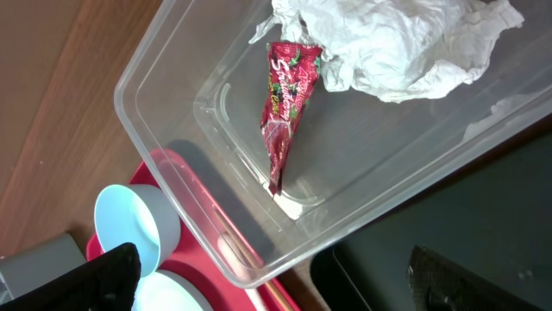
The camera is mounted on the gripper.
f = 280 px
Q1. Describe the tissue's position with the gripper's fingertips as the reference point: three values x, y, z in metres, camera axes x right, y up, z forward.
A1. 0.073, 0.094, 0.057

Q2. Determine where the red wrapper lies with respect to the gripper's fingertips, reporting x, y, z in metres with camera axes x right, y up, z forward.
A2. 0.017, 0.112, 0.132

